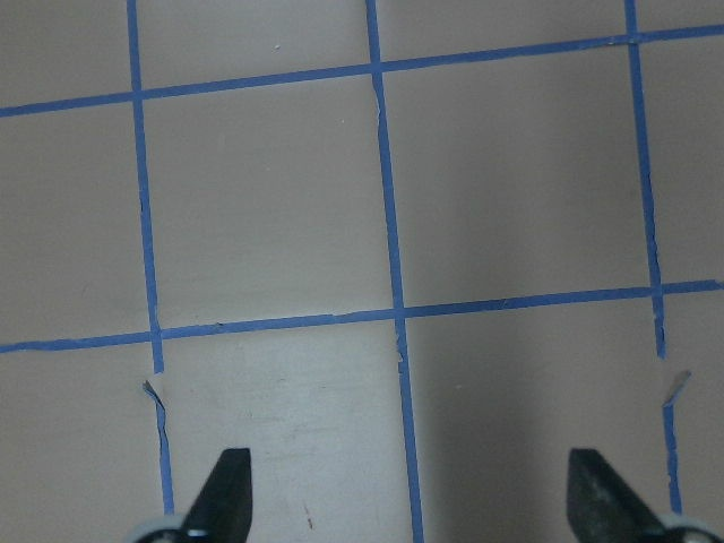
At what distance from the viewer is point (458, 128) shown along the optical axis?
0.502m

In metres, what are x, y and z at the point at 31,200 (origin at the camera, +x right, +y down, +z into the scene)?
(-0.340, -0.071, 0.527)

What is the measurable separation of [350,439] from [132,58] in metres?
0.435

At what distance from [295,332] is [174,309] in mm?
123

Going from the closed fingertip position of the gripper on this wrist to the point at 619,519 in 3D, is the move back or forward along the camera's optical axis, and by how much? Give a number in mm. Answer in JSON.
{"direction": "back", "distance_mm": 45}

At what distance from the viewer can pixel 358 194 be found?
0.507 metres

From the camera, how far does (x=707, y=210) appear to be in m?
0.487

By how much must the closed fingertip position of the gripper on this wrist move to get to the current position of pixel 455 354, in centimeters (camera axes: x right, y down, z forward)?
(7.2, 2.2, 33.9)

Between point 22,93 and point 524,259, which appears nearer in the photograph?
point 524,259

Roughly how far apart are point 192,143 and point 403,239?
22.9 cm

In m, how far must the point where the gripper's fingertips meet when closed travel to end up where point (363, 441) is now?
0.361

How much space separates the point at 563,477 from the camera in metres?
0.492

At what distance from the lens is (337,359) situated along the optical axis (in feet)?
1.663

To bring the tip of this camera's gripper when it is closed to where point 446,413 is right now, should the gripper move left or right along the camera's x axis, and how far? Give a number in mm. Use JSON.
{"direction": "right", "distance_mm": 64}

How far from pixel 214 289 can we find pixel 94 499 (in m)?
0.243

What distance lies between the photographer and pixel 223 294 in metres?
0.514

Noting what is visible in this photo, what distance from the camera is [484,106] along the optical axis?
501 mm

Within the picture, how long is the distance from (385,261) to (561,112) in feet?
0.719

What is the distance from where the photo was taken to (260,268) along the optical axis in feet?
1.680

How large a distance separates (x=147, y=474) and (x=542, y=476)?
38.4 centimetres

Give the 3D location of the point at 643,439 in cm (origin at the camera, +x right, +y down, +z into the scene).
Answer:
(25.8, 15.8, 48.8)

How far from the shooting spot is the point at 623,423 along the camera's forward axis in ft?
1.605

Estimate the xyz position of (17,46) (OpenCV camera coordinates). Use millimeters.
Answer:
(-356, -228, 530)

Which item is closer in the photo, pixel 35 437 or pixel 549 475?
pixel 549 475
